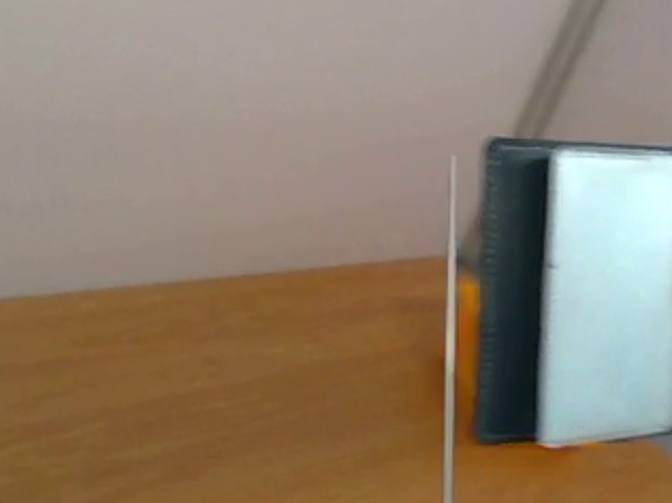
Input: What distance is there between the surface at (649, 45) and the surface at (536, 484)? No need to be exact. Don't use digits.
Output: Forty-nine centimetres.
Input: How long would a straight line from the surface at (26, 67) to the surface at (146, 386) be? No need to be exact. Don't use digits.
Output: Twenty-six centimetres.
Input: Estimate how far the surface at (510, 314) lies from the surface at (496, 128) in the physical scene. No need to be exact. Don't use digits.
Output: Seventy-five centimetres.
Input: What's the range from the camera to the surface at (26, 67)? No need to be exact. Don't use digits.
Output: Sixty-four centimetres.
